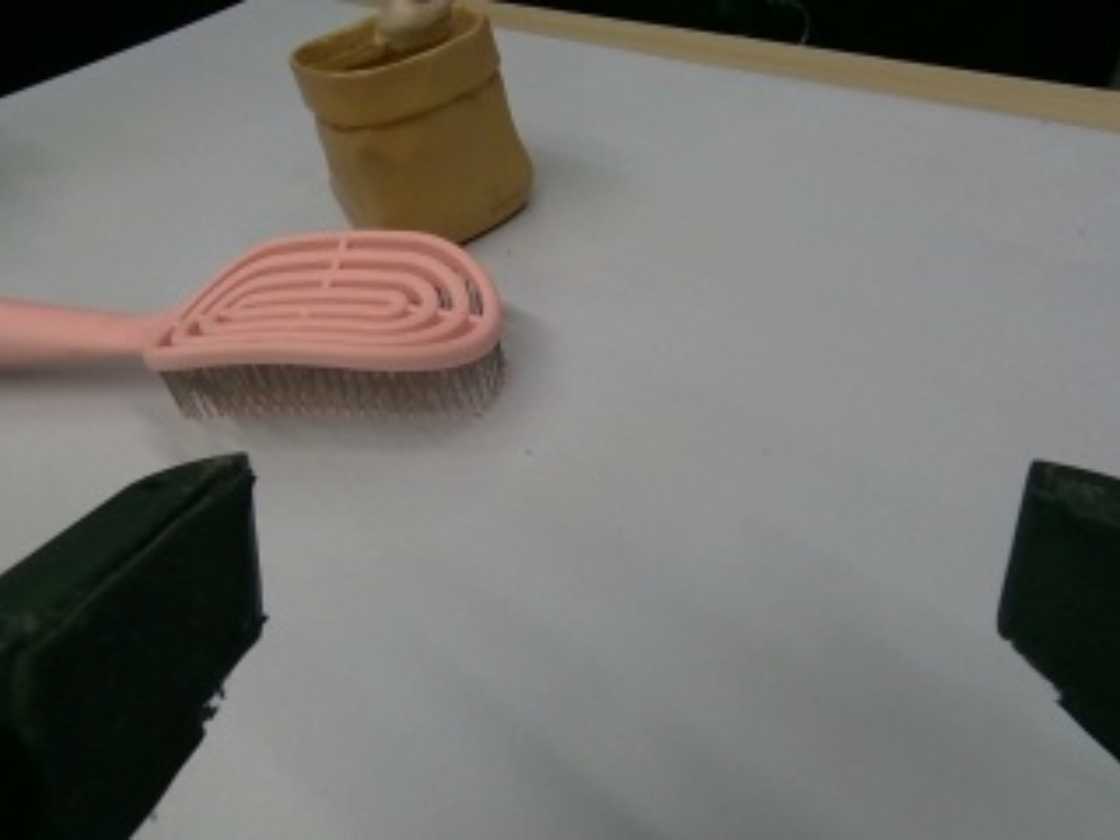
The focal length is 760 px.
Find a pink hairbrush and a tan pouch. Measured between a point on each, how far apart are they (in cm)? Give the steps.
Pink hairbrush: at (344, 323), depth ≈ 23.5 cm
Tan pouch: at (421, 145), depth ≈ 28.4 cm
Gap across the image ≈ 7.5 cm
Depth gap = 28.4 - 23.5 = 4.9 cm
Straight-line distance = √(gap across the image² + depth gap²) = √(7.5² + 4.9²) = 9.0 cm
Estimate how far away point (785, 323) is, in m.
0.261
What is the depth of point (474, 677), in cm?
18.3
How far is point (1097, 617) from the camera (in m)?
0.075
